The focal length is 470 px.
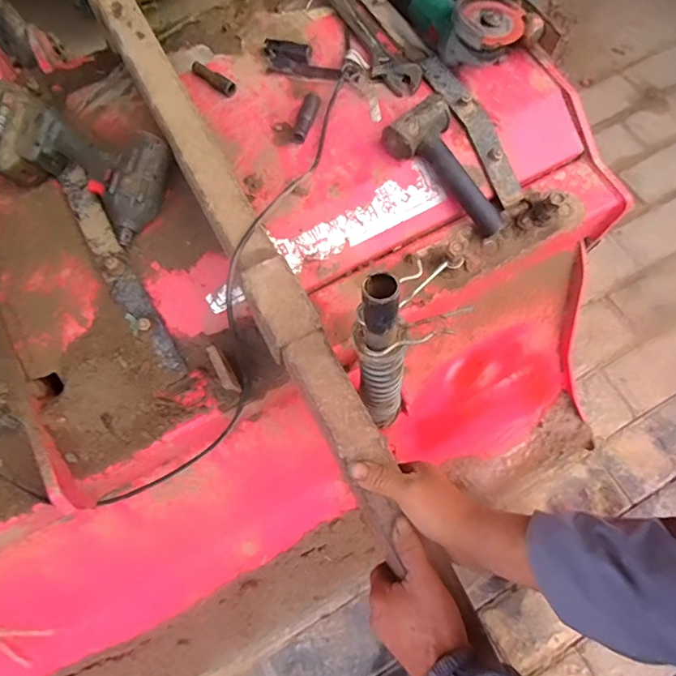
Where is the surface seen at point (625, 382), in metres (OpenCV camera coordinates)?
(0.765, 0.119, 1.253)

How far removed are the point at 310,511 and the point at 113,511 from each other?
38.0cm

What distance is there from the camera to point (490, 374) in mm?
1002

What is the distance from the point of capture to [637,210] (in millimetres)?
1505

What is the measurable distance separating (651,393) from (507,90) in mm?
912

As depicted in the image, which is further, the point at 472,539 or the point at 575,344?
the point at 575,344

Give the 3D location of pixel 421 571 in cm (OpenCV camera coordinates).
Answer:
(7.4, 20.9, 40.9)

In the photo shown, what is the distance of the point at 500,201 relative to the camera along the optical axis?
2.408 feet

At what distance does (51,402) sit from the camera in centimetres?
60.1

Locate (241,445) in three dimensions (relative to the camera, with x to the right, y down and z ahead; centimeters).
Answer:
(-16.1, 17.9, 76.4)

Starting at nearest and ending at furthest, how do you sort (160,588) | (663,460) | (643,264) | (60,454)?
(60,454) → (160,588) → (663,460) → (643,264)

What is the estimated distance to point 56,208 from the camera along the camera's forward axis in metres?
0.672

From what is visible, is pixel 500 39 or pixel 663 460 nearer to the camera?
pixel 500 39

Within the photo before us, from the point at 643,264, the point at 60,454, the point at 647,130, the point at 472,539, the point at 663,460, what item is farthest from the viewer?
the point at 647,130

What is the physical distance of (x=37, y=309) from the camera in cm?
62.0

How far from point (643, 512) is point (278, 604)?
89.4cm

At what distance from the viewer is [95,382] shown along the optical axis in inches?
23.57

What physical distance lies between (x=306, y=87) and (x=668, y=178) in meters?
1.412

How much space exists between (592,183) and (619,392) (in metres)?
0.697

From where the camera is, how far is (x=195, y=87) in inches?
29.61

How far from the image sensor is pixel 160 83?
0.625m

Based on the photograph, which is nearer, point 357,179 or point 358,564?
point 357,179

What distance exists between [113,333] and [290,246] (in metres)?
0.268
